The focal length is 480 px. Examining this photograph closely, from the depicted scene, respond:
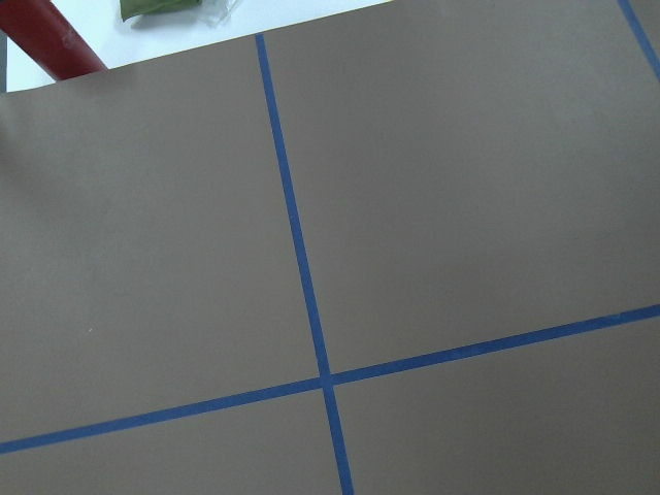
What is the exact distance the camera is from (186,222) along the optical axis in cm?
48.4

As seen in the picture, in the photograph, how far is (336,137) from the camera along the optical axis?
49.5 cm

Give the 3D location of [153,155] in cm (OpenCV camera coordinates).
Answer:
(-18.8, -10.1, 50.9)

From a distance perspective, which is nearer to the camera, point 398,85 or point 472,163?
point 472,163

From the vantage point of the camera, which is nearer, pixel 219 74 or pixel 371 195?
pixel 371 195

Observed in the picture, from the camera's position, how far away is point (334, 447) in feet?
1.355

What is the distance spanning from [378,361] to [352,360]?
24 mm

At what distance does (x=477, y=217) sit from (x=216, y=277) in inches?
10.16

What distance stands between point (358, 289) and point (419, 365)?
0.287 feet

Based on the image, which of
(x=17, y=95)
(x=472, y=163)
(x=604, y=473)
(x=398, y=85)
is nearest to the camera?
(x=604, y=473)

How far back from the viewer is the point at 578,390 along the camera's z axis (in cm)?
40.6

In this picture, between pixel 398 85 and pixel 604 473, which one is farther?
pixel 398 85

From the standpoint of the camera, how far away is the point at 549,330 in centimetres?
42.1

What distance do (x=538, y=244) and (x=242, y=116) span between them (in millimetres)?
325

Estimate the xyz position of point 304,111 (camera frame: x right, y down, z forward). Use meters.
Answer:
(-0.027, -0.146, 0.507)

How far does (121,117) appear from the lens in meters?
0.526

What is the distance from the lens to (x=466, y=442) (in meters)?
0.405

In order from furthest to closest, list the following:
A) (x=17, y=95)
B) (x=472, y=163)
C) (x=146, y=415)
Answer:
(x=17, y=95) → (x=472, y=163) → (x=146, y=415)

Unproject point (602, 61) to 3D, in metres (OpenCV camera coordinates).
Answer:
(0.281, -0.195, 0.493)

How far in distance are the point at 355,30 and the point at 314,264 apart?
270mm

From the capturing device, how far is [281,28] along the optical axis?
0.541 meters

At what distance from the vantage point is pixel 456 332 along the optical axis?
0.430 metres

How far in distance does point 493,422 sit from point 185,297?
30.1 centimetres
